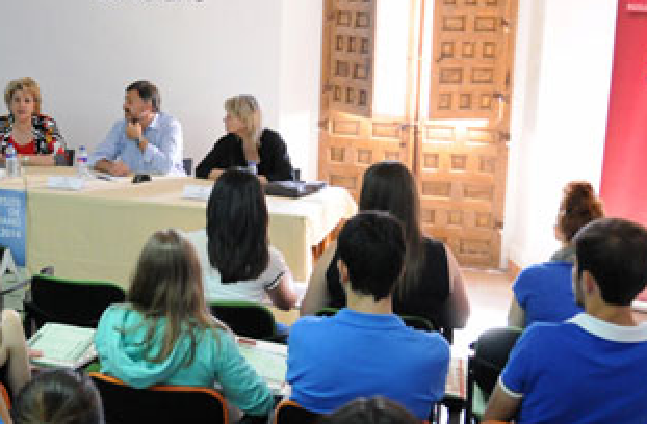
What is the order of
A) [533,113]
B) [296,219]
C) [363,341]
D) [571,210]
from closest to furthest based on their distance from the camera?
1. [363,341]
2. [571,210]
3. [296,219]
4. [533,113]

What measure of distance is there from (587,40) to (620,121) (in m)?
0.77

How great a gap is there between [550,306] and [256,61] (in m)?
3.95

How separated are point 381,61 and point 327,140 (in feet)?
2.36

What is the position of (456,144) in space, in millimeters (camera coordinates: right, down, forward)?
(928, -477, 7190)

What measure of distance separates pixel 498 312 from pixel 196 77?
2.67 m

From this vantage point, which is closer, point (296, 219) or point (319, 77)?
point (296, 219)

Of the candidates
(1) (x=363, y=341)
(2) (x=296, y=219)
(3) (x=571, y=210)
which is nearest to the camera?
(1) (x=363, y=341)

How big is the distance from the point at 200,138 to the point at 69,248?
204 centimetres

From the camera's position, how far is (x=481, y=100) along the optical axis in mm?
7009

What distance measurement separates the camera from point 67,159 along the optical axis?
6056mm

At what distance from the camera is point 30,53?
24.2 ft

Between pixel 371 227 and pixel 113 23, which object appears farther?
pixel 113 23

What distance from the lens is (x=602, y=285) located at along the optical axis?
2637 millimetres

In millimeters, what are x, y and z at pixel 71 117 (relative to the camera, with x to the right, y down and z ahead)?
(-1884, -710, 7357)

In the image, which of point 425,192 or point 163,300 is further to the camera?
point 425,192

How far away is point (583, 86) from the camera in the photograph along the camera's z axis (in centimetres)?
654

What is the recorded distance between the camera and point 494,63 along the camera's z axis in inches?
273

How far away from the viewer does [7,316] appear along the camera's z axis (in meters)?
2.84

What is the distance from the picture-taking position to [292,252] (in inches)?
196

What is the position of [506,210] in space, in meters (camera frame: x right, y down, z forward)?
(1.28, -0.01, 7.20)

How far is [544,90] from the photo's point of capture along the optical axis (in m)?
6.62

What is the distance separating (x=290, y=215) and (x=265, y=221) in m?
1.39
